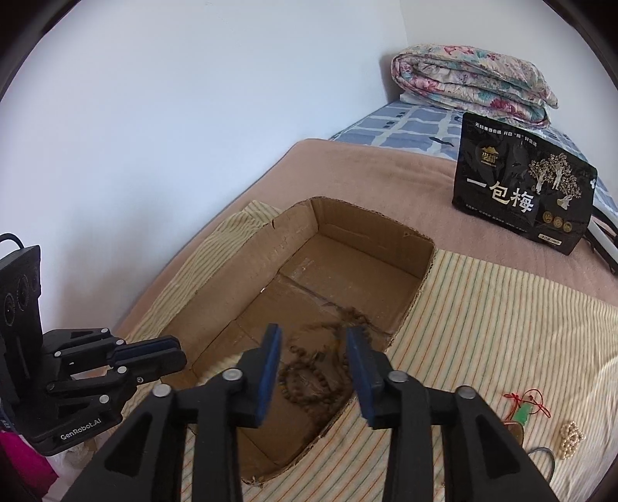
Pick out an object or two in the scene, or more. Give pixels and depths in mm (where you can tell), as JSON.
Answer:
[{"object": "necklace", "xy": [313, 382]}, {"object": "box", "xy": [232, 278], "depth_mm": 251}]

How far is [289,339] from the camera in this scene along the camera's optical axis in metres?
0.235

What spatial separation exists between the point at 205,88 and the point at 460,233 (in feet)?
1.599

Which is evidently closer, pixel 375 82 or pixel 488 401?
pixel 488 401

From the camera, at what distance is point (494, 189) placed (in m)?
0.245

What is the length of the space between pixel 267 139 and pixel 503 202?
47.9 cm

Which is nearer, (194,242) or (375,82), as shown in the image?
(194,242)

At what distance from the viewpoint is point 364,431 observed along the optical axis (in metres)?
0.166

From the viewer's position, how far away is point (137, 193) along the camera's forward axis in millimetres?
301

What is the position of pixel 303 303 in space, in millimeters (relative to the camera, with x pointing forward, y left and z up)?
(259, 7, -38)

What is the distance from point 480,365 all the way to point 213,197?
49.7 cm

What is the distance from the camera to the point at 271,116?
457mm

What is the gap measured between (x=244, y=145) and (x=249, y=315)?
0.363 meters

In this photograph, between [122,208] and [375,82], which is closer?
[122,208]

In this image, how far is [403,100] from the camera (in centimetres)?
80.5

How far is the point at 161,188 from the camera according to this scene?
0.334 meters

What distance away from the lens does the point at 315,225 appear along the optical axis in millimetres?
313

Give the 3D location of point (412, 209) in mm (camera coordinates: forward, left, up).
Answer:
(330, -156, 89)
